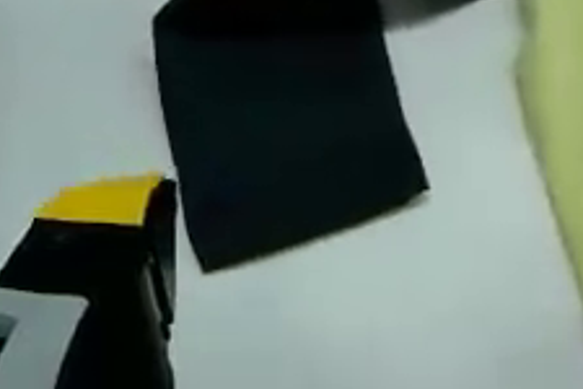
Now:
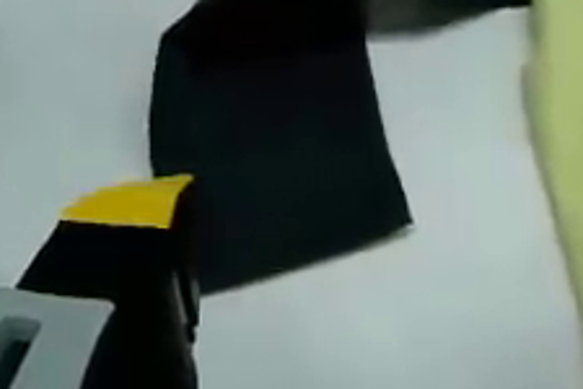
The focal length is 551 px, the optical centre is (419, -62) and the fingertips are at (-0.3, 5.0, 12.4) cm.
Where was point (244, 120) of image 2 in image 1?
[247, 105]
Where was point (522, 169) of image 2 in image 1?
[519, 160]
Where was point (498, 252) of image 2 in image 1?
[495, 238]
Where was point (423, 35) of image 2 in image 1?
[414, 24]
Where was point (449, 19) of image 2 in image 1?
[438, 8]
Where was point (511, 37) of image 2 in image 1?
[502, 24]
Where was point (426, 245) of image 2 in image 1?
[424, 225]
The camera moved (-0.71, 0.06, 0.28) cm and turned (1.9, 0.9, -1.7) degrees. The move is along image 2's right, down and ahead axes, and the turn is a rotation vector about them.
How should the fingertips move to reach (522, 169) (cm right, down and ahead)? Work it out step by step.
Match in image 1: (519, 160)
Lens distortion: too large to triangulate
Depth: about 19.2 cm
Right of the camera: about 3.9 cm
Down from the camera: about 8.7 cm
From the fingertips = (right, down, depth) - fingertips = (3.9, 8.7, 19.2) - (-0.3, 5.0, 12.4) = (4.2, 3.7, 6.8) cm
Would the fingertips close on that exact spot? no
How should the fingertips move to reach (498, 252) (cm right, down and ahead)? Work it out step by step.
Match in image 1: (495, 238)
Lens distortion: too large to triangulate
Depth: about 16.9 cm
Right of the camera: about 2.8 cm
Down from the camera: about 11.0 cm
From the fingertips = (right, down, depth) - fingertips = (2.8, 11.0, 16.9) - (-0.3, 5.0, 12.4) = (3.1, 6.0, 4.5) cm
Would the fingertips close on that exact spot? no
